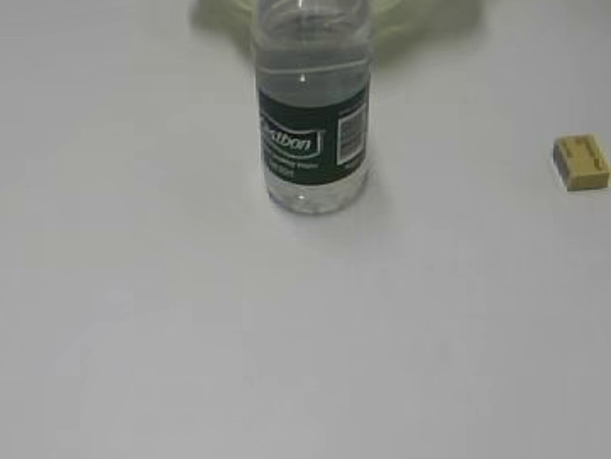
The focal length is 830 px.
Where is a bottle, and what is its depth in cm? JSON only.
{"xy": [312, 17], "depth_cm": 37.9}
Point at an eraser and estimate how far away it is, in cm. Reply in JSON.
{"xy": [577, 154], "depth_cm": 46.5}
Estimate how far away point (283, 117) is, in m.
0.416
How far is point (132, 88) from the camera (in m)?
0.548
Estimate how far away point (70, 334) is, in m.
0.426
